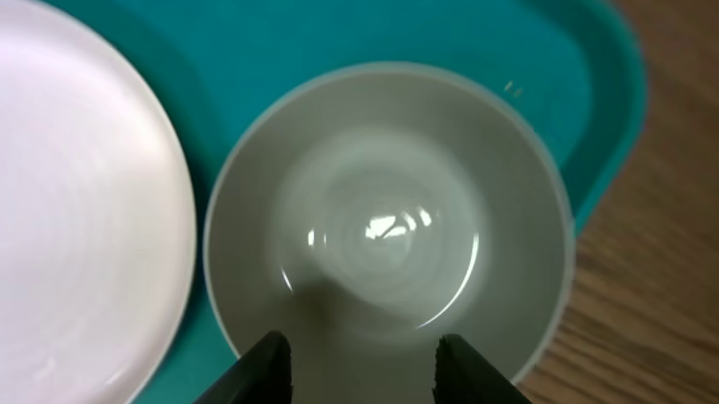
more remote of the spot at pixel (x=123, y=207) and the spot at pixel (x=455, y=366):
The spot at pixel (x=123, y=207)
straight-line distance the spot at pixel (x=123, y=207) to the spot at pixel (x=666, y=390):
0.254 meters
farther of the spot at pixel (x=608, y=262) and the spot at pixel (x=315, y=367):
The spot at pixel (x=608, y=262)
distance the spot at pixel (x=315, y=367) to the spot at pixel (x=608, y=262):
0.139 meters
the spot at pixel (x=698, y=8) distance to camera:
0.199 meters
